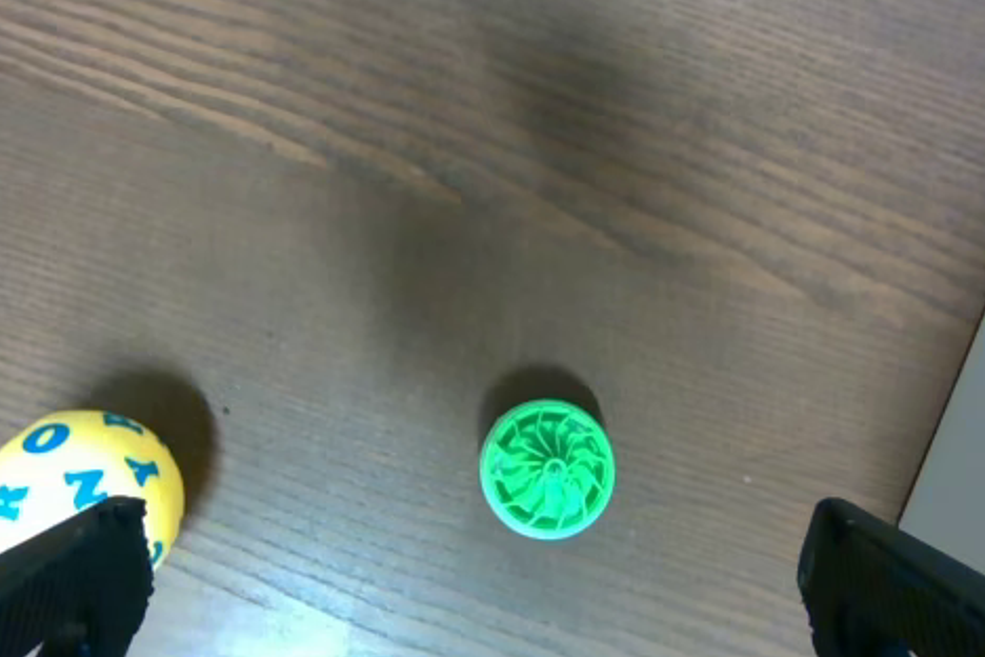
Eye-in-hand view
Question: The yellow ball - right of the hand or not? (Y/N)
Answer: N

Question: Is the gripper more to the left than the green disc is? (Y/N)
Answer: Y

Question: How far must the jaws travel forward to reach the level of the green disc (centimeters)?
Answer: 13 cm

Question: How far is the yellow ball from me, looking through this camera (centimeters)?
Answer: 22 cm

